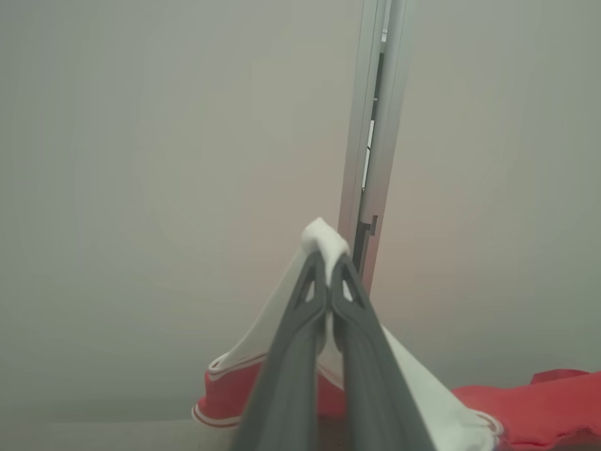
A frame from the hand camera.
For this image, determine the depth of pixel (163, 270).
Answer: 19.3 in
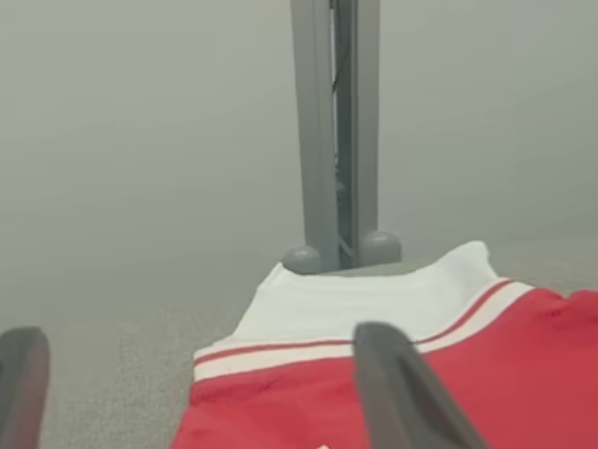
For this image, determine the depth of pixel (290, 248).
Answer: 28.5 in
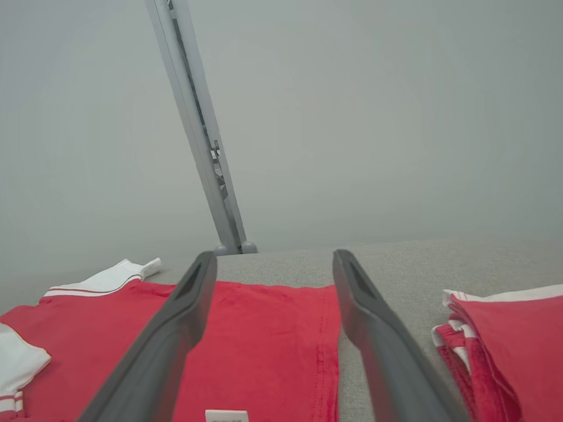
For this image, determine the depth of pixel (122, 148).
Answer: 26.9 in
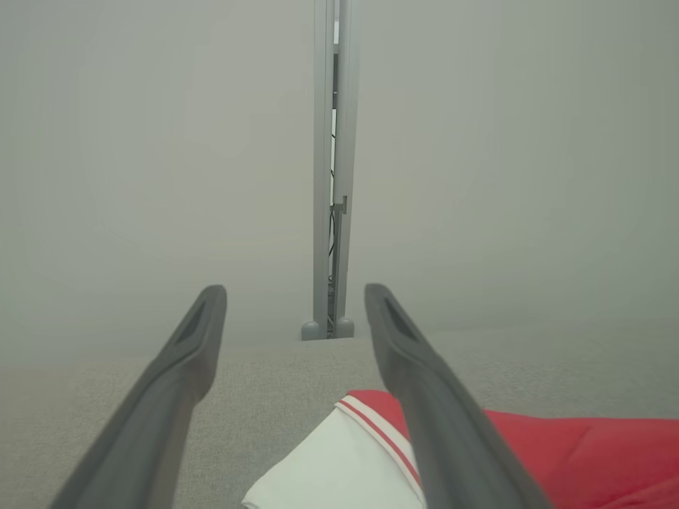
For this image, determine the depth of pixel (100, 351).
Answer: 25.7 in
